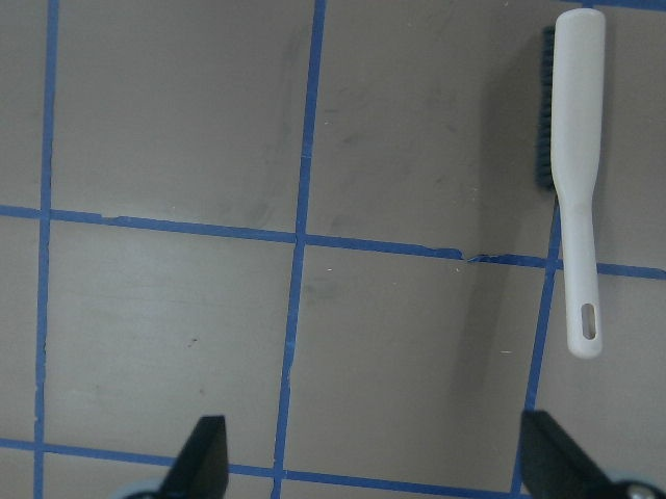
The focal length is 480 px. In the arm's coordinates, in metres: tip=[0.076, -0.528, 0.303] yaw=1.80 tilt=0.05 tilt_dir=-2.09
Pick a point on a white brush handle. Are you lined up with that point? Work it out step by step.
White brush handle: at (581, 26)
Where the gripper would land: (359, 290)
Gap right in the image ≈ 0.176 m
Gap up in the image ≈ 0.219 m
Image right, in the arm's axes = (cos(yaw), sin(yaw)) = (cos(1.80), sin(1.80)) = (-0.227, 0.974)
Image up, in the arm's axes = (-sin(yaw), cos(yaw)) = (-0.974, -0.227)
Move = gap right × image right + gap up × image up = 0.176 × (-0.227, 0.974) + 0.219 × (-0.974, -0.227) = (-0.253, 0.122) m
New position = tip + move = (0.076, -0.528) + (-0.253, 0.122) = (-0.177, -0.406) m
Length of the move = √((-0.253)² + 0.122²) = 0.281 m
Lined up (within 0.02 m)? 0.281 ≥ 0.02, so no
